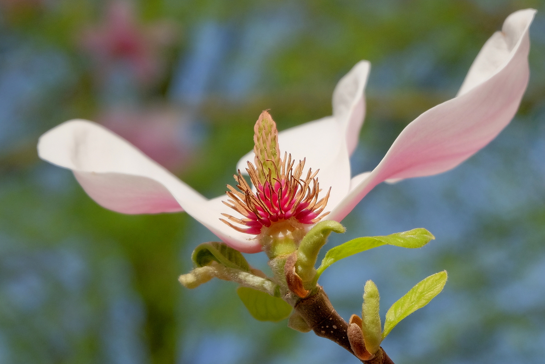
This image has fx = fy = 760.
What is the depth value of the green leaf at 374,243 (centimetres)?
20.5 cm.
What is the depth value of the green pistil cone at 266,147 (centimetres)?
23.1 cm.
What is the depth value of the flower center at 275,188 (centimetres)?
23.4 cm.
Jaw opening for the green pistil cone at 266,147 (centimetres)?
0.8 cm.
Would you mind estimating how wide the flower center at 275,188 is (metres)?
0.033 m.
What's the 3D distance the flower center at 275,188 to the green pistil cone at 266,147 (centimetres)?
1.3 cm.
